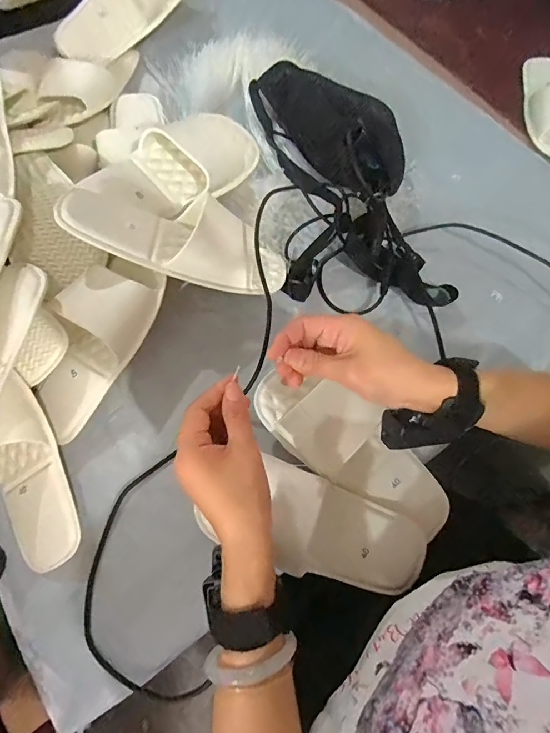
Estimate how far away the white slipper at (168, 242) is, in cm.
46.0
